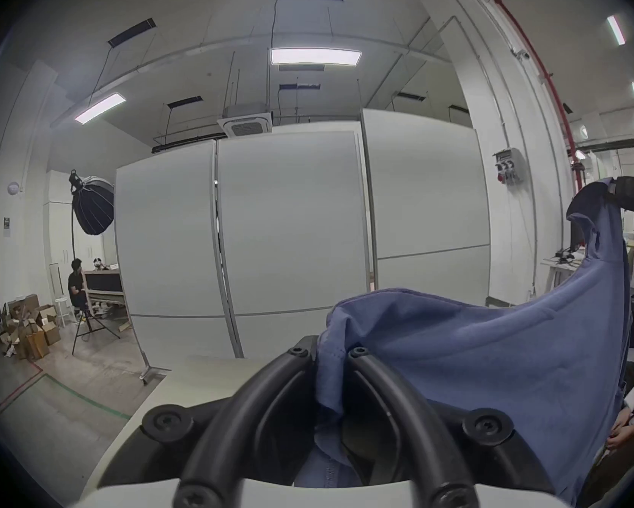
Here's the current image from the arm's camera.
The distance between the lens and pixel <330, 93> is 5.67 m.
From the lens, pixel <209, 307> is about 1.38 m away.
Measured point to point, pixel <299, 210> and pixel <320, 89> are 6.30 m apart.
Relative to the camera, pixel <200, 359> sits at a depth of 1.03 m.
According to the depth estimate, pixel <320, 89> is 5.43 m from the camera.
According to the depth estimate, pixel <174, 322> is 1.36 m from the camera.
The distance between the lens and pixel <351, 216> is 1.41 m.
